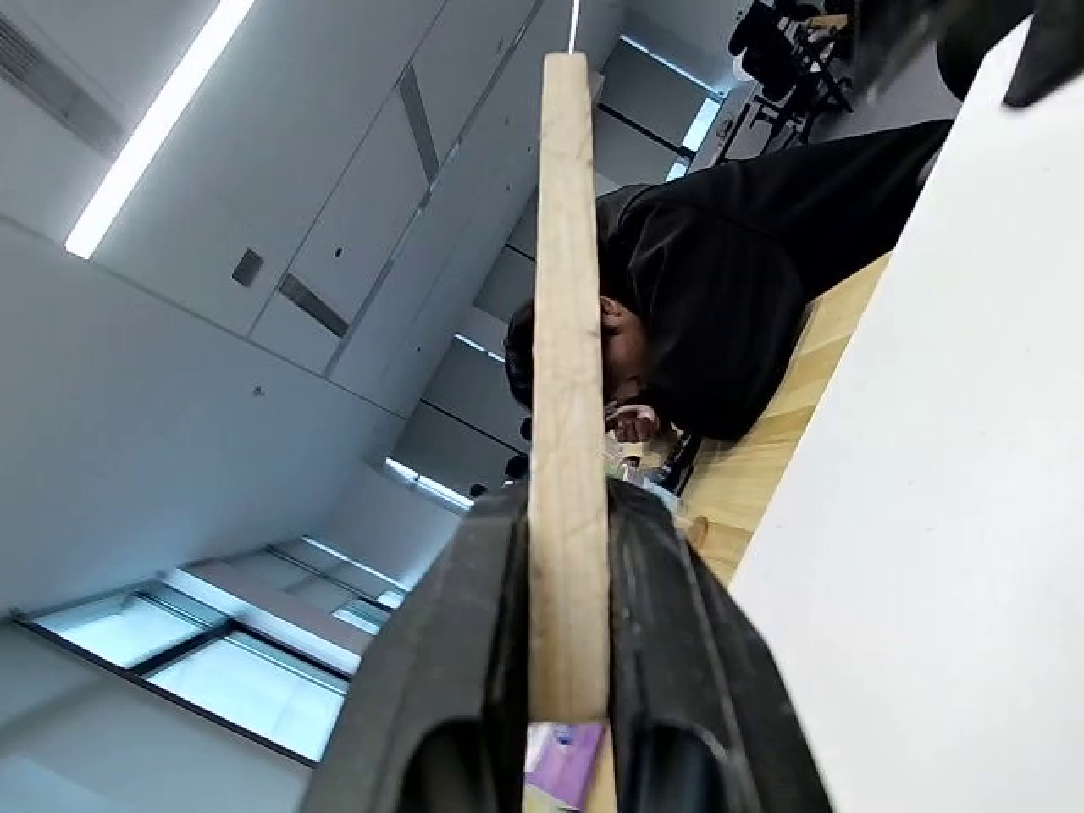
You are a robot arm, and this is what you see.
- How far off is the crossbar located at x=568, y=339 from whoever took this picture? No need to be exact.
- ~9 cm
